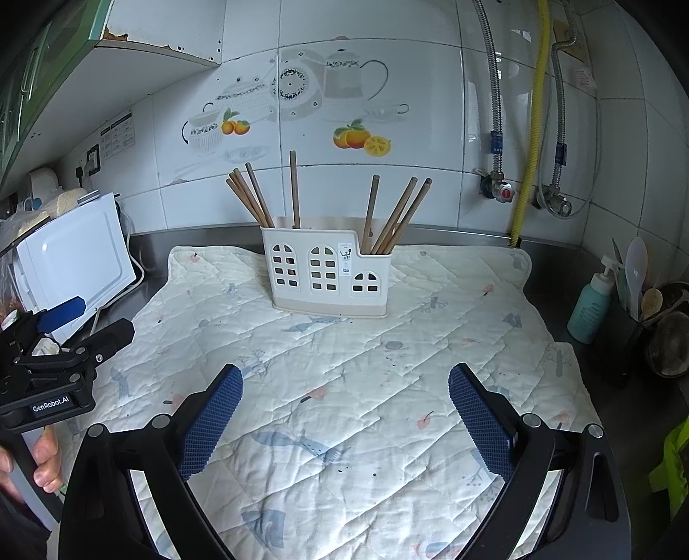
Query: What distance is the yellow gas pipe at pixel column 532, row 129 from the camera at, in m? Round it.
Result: 0.30 meters
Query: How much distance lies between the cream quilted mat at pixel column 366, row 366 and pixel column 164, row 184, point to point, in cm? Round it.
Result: 59 centimeters
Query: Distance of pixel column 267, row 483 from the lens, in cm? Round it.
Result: 19 centimeters
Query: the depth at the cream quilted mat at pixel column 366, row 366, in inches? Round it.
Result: 13 inches
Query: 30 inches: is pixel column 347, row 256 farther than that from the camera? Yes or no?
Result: no
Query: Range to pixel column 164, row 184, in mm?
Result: 478 millimeters
